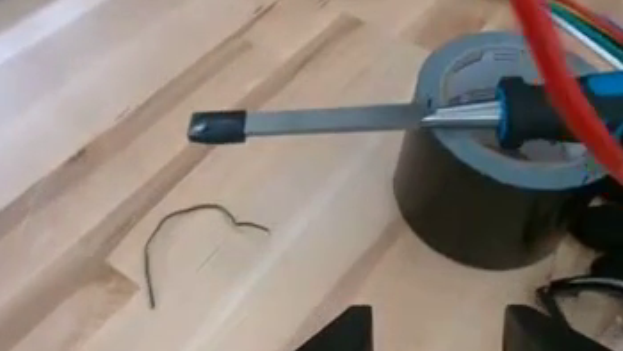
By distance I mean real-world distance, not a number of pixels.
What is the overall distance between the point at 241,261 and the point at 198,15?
7.96 inches

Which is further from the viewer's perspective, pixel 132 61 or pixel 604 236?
pixel 132 61

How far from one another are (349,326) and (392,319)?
19.9cm

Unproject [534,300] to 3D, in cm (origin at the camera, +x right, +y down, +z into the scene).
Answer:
(11.9, 6.6, 29.3)

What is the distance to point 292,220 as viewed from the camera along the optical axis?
1.042 ft

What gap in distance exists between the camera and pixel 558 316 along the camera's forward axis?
0.28 meters

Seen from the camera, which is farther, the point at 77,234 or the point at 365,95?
the point at 365,95

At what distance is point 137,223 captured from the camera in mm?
313

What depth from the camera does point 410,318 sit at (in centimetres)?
28.3

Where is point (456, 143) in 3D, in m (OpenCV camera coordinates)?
(0.066, -0.014, 0.257)

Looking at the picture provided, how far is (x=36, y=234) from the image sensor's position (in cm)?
30.5

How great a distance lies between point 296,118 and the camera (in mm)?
264

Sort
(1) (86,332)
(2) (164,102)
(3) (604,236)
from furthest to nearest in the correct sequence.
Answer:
(2) (164,102) > (3) (604,236) > (1) (86,332)

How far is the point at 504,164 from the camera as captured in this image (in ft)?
0.82

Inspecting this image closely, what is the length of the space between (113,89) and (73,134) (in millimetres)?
41

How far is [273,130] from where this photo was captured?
0.26 metres

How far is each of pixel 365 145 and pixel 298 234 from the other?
7.7 centimetres

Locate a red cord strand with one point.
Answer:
(554,52)
